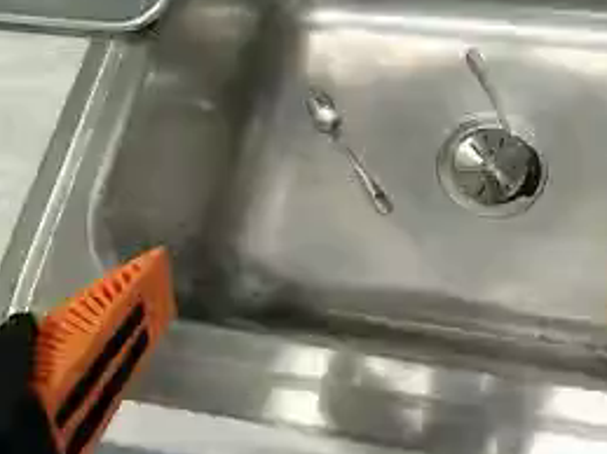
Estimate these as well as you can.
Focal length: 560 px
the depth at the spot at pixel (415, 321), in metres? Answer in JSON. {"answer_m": 0.537}
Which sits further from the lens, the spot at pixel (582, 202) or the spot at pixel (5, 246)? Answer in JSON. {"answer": "spot at pixel (582, 202)"}
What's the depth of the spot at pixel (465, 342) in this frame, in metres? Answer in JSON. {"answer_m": 0.514}
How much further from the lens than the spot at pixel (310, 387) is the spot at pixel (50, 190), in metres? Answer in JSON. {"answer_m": 0.067}
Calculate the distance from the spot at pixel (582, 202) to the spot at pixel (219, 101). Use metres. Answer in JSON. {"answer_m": 0.364}
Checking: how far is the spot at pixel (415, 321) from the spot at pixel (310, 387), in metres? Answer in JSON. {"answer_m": 0.225}
